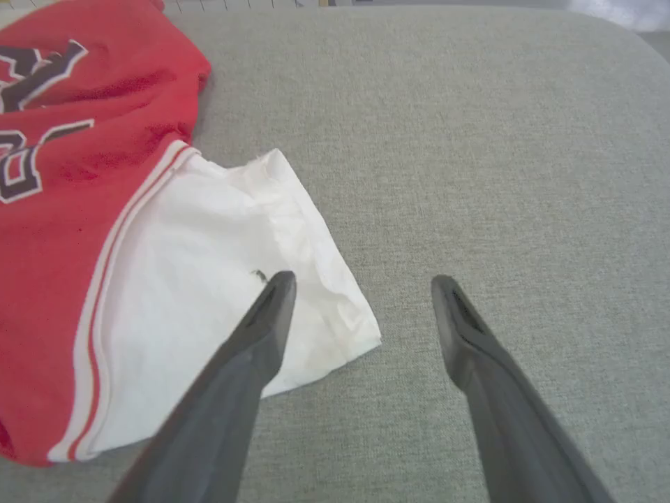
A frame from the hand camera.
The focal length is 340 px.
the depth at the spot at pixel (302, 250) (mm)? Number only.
165
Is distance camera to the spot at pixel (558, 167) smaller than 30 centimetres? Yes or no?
yes
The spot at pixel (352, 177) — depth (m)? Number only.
0.200
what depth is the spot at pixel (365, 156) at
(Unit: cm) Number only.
20.7
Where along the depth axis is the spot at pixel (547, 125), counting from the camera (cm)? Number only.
22.5
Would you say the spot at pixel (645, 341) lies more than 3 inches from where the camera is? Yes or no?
yes
